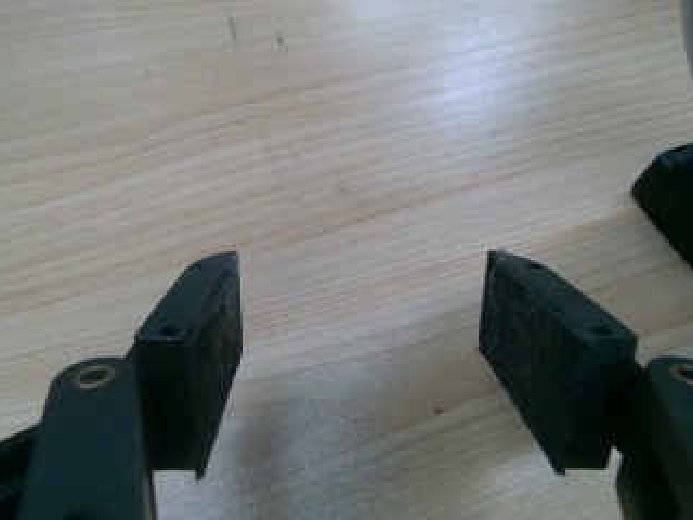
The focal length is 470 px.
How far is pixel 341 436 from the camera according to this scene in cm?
12.0

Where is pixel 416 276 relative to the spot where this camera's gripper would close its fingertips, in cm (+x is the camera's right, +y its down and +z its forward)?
(2.0, -0.2, 3.4)

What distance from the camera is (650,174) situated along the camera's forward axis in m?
0.16

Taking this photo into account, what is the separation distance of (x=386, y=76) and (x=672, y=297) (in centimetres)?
13.6

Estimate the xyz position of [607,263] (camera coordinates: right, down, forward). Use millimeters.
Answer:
(81, 1, 152)

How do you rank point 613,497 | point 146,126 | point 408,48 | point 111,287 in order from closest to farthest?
1. point 613,497
2. point 111,287
3. point 146,126
4. point 408,48

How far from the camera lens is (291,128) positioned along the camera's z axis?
188 mm

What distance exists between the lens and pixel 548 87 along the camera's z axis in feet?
0.67

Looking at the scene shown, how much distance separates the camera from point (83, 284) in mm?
145

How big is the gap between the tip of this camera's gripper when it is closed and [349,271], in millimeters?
35

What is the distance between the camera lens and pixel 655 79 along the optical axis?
0.21 m

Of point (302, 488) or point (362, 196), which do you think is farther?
point (362, 196)

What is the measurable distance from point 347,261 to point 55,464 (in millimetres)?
109

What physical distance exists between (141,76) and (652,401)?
0.22 meters

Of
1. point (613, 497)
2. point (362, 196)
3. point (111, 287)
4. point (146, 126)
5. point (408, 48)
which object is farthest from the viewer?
point (408, 48)

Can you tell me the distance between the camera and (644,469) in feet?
0.21

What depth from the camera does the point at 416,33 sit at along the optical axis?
0.23 m

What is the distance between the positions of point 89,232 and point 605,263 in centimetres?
17.0

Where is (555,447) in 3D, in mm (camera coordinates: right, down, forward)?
(34, 31, 79)

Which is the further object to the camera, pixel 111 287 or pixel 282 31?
pixel 282 31

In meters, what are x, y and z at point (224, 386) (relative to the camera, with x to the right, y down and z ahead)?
(-0.023, 0.024, 0.087)

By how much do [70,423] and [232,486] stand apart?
0.07m

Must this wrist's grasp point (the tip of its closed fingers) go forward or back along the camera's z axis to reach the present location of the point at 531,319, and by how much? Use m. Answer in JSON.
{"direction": "back", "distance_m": 0.029}

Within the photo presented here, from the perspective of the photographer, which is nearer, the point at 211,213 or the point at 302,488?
the point at 302,488

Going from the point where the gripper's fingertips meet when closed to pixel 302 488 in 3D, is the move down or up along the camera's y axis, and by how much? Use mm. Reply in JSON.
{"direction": "down", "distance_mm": 48}

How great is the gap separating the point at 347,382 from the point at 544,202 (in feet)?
0.31

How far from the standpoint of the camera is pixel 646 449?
0.212 feet
